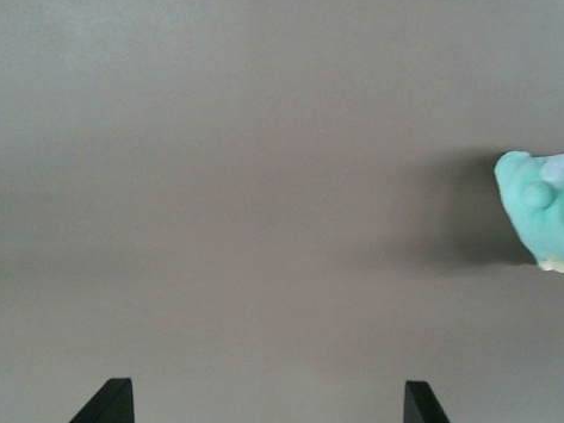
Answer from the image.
Relative to the camera, the surface at column 17, row 190 sits at a depth of 51 centimetres.
Along the camera's viewing axis, the surface at column 10, row 373 is 58 centimetres out.
The surface at column 193, row 341 appears at a camera distance of 56 centimetres.
